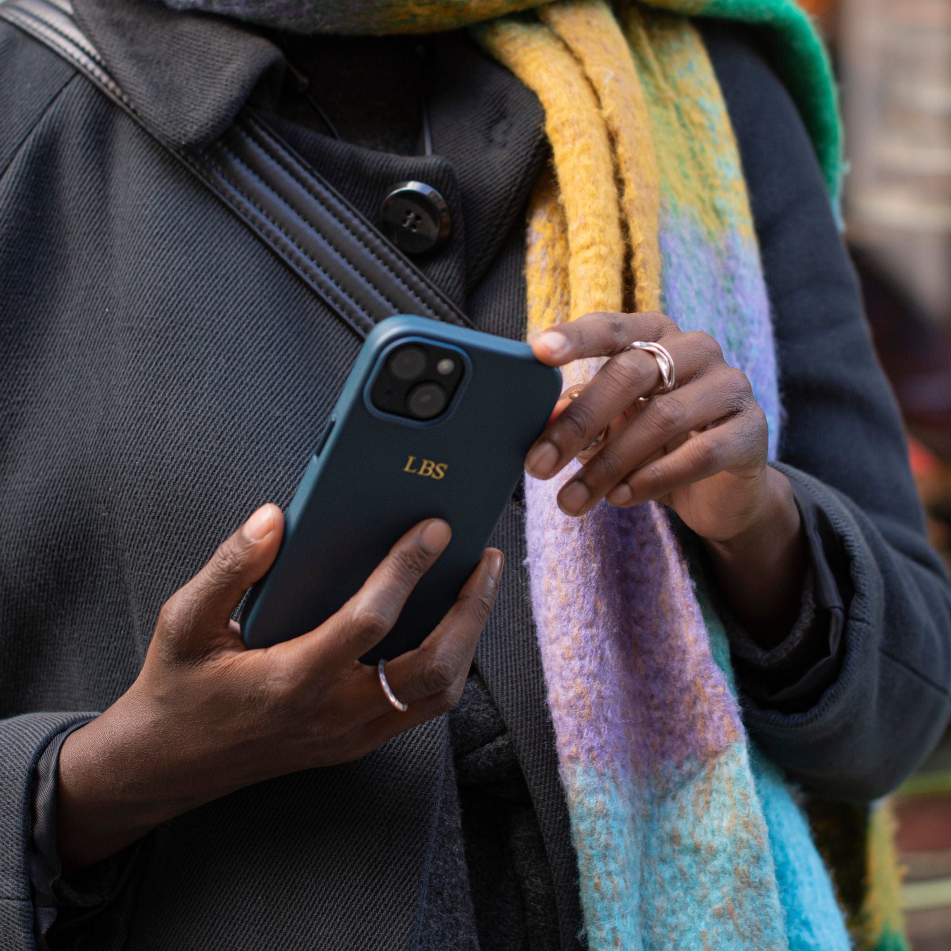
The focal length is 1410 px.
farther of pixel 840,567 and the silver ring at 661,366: pixel 840,567
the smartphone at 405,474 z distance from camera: 56.8 cm
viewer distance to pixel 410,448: 56.2 cm
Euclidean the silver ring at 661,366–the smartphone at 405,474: 11.8 cm
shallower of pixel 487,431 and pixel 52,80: pixel 487,431
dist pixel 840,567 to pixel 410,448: 30.4 cm
